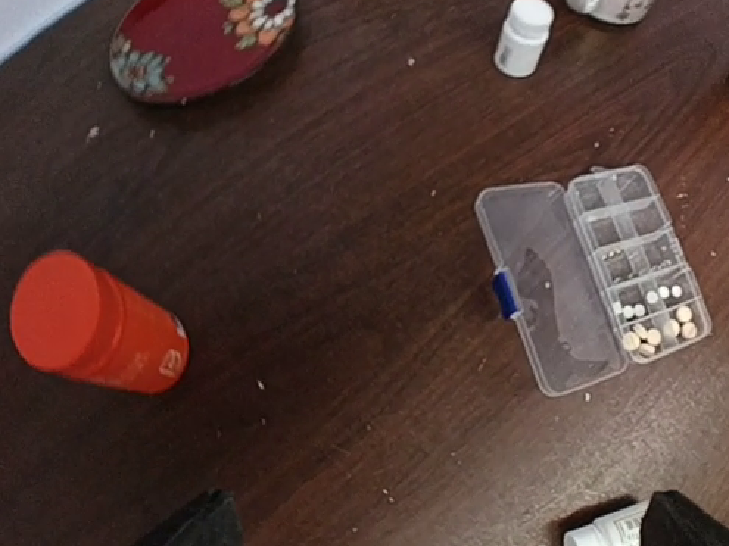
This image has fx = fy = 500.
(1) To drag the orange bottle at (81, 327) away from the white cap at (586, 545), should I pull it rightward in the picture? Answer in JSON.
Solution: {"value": "no"}
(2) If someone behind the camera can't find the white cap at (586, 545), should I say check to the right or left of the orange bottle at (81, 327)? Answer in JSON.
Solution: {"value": "right"}
